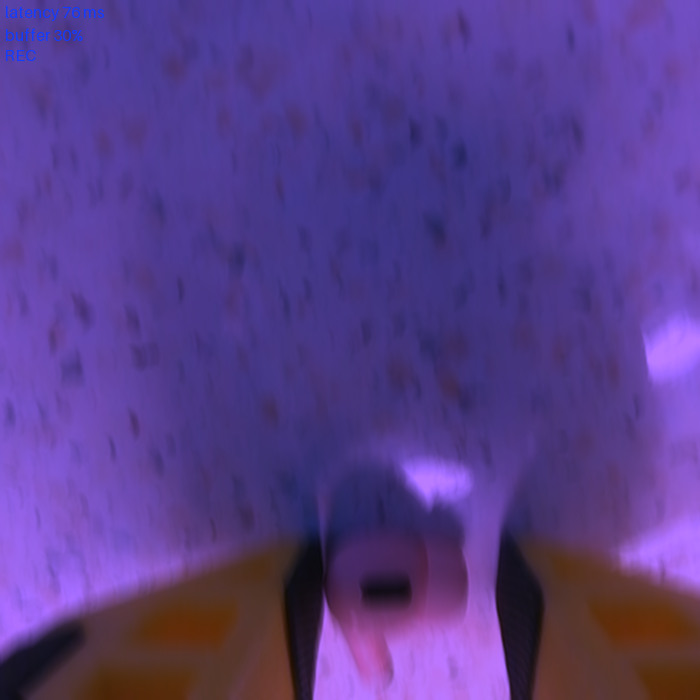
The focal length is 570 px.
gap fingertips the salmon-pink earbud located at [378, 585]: 8 mm
